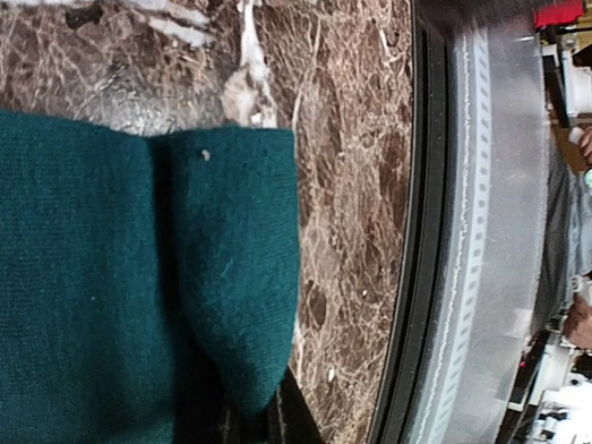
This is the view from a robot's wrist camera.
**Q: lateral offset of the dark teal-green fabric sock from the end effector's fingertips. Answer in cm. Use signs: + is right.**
-3.0

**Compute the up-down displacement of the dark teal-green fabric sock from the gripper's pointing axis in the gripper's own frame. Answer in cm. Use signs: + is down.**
-3.8

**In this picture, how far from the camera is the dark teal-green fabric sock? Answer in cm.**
6.8

